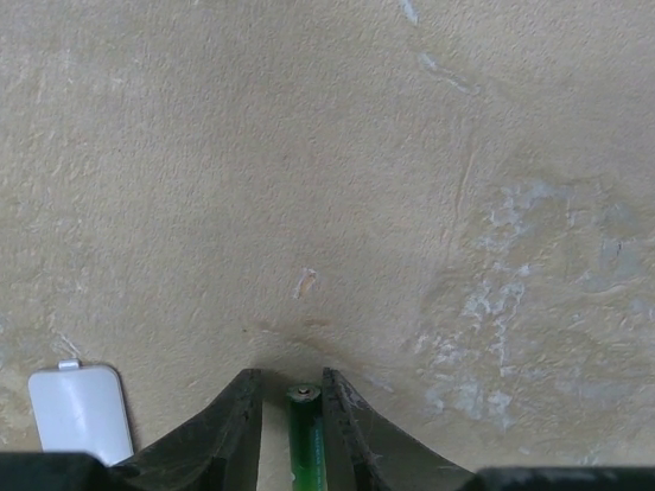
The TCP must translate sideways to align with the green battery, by 0.5 centimetres to the right.
